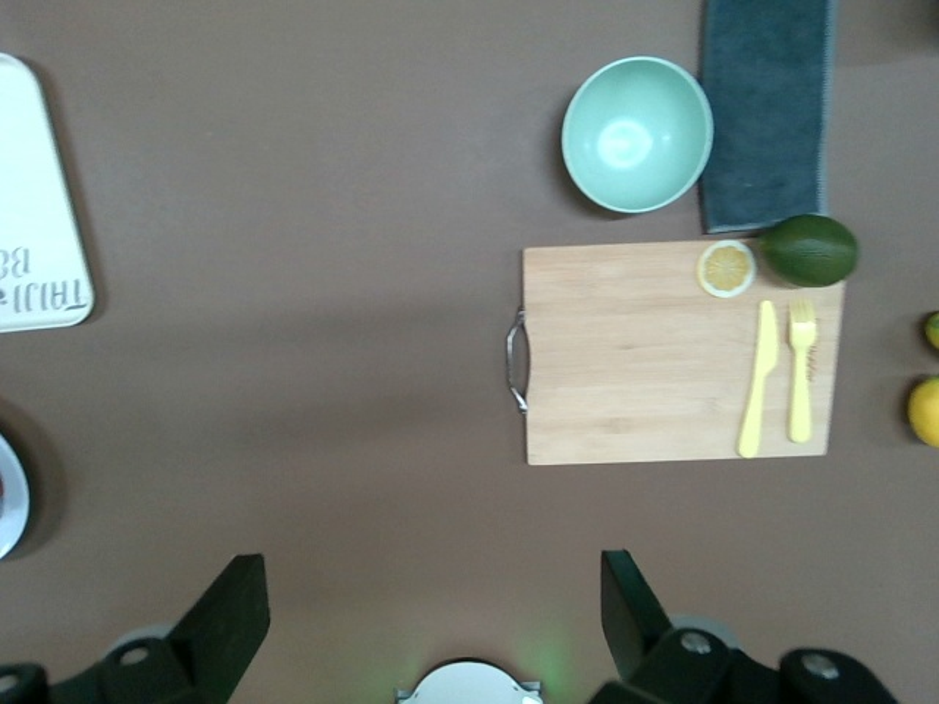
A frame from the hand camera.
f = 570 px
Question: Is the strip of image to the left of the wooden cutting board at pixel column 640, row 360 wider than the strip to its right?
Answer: Yes.

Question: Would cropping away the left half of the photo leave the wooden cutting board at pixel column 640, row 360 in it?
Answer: Yes.

